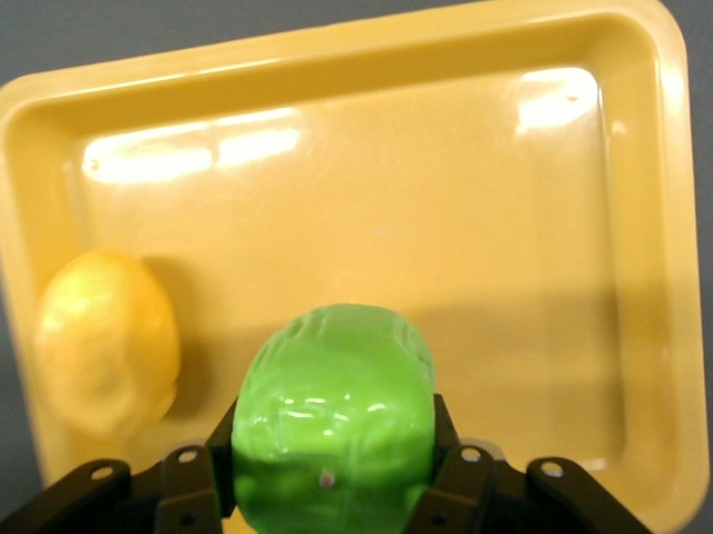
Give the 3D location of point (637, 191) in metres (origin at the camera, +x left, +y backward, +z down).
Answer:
(-0.136, -0.209, -0.038)

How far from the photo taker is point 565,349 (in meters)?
0.229

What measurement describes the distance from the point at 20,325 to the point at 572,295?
0.876ft

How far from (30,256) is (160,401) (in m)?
0.090

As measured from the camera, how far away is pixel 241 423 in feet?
0.391

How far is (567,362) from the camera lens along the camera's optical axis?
0.230 m

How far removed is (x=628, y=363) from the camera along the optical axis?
0.742 feet

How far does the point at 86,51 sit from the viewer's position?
22.4cm

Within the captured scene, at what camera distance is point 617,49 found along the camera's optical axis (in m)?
0.203

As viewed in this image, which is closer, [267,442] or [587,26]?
[267,442]

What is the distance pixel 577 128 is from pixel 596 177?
2.7 centimetres

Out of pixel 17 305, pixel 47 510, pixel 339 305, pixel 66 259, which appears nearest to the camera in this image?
pixel 47 510

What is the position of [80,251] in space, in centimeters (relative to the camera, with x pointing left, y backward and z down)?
(15.1, -23.2, -0.9)

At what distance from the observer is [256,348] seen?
0.234 meters

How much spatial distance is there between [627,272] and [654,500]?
112 millimetres

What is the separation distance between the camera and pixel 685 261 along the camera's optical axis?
0.653ft

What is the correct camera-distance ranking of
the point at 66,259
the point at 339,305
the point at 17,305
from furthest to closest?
the point at 66,259, the point at 17,305, the point at 339,305

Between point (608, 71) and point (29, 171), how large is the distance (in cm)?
28.8

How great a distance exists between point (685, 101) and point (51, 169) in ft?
1.010

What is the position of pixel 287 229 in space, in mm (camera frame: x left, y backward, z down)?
(38, -227, -21)

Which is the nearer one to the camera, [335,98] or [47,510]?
[47,510]

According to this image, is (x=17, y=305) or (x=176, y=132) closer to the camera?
(x=17, y=305)

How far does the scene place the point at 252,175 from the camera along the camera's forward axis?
0.226 metres
